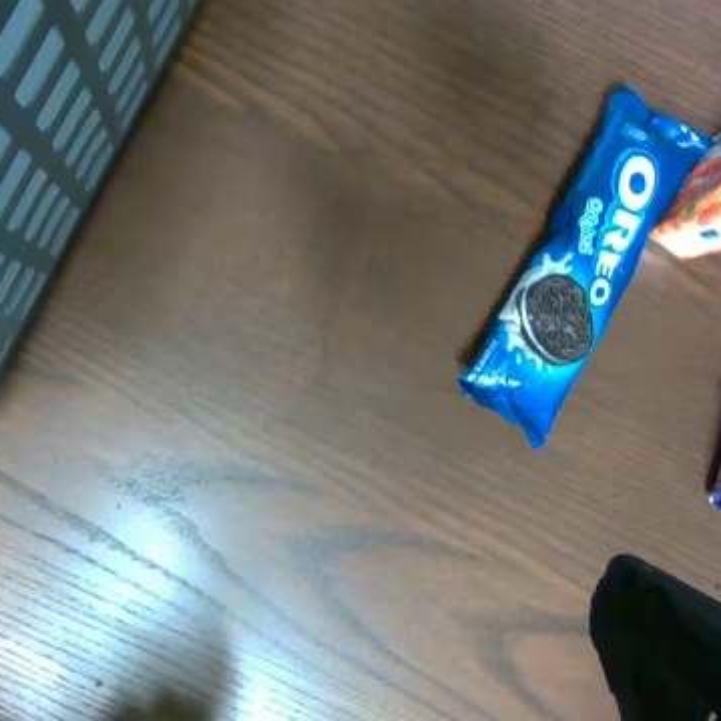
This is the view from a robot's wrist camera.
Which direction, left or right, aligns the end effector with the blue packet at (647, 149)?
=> Right, that's it.
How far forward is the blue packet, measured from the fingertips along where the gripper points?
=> About 0.295 m along the axis.
